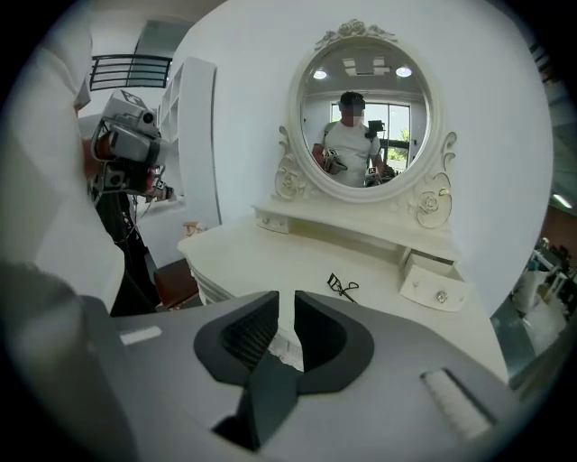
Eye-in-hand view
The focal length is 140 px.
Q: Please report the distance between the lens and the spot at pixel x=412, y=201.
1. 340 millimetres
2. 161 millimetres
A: 1
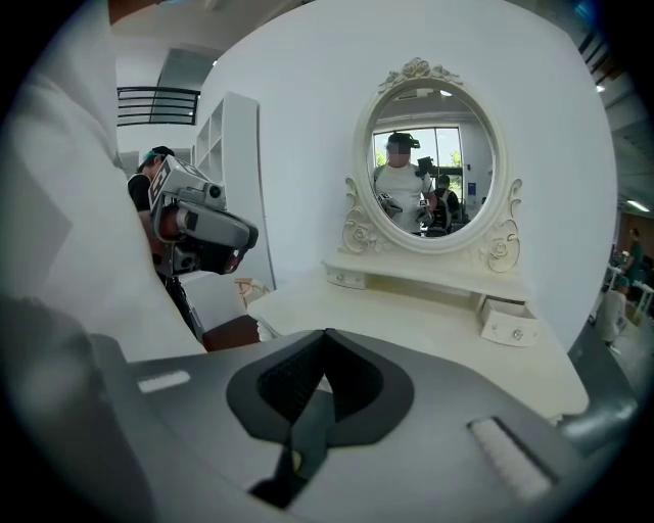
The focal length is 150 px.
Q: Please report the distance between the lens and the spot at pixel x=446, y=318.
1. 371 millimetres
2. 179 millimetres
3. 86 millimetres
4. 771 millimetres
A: 1
